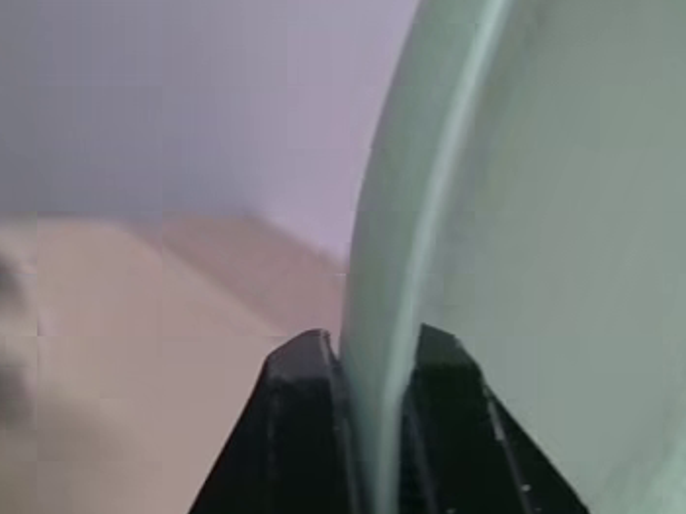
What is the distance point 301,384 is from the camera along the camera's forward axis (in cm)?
7.2

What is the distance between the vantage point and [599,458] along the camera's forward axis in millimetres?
164

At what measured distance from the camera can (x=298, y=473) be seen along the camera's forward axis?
2.53 inches

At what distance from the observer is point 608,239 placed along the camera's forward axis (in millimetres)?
145

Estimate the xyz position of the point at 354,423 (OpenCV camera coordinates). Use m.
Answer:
(0.001, 0.016, 0.074)

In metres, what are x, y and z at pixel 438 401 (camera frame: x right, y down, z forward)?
(0.009, 0.013, 0.071)

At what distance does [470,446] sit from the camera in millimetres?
68

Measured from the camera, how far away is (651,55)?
5.51 inches

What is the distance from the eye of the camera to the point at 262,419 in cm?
6.9

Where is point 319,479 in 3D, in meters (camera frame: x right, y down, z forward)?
(-0.002, 0.019, 0.064)

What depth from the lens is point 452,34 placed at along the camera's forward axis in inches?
2.82

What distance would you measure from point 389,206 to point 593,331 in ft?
0.299

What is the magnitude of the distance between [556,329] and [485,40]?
78 millimetres

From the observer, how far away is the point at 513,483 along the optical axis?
0.218ft
